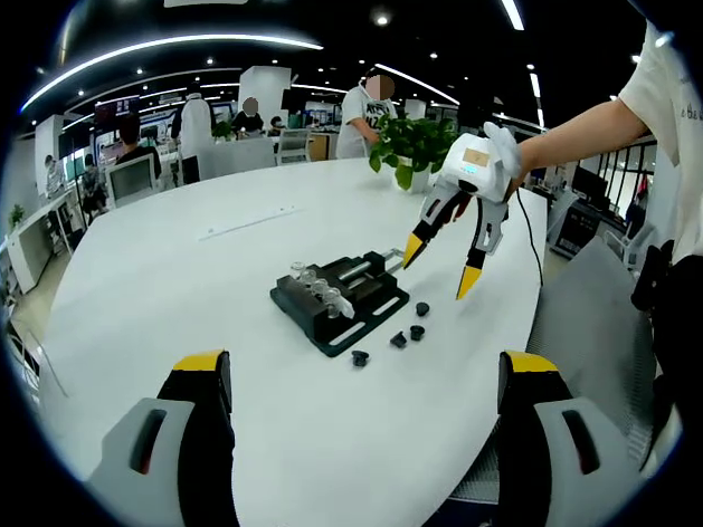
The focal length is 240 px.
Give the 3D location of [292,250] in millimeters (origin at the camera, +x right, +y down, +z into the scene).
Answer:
(-108, -23, 422)

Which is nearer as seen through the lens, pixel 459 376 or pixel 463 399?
pixel 463 399

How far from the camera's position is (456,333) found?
274 millimetres

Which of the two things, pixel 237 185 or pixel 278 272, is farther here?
pixel 237 185

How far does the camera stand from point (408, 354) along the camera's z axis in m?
0.25

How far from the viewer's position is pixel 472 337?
0.878 feet

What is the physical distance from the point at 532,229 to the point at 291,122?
4192 millimetres

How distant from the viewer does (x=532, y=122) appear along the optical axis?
3732 mm

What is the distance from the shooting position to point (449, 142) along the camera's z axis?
666 millimetres

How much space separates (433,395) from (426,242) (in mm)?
189

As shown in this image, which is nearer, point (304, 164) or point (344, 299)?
point (344, 299)

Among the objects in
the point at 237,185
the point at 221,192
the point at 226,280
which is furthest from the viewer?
the point at 237,185

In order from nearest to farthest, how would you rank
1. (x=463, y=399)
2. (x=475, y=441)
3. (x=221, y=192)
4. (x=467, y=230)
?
(x=475, y=441) < (x=463, y=399) < (x=467, y=230) < (x=221, y=192)

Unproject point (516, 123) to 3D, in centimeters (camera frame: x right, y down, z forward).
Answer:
(411.2, -347.5, 403.0)

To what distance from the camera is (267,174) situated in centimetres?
94.6

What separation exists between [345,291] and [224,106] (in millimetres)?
6301

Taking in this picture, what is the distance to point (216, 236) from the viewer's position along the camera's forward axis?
0.45 meters

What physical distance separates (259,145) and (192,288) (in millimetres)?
1253

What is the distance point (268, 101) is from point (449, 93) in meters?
4.31

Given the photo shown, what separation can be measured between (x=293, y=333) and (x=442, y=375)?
176 millimetres

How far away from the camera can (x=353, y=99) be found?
1.40 m

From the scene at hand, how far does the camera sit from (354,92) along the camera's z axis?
1398 mm

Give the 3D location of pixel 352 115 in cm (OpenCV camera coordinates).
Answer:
(-0.1, -103.4, 142.2)
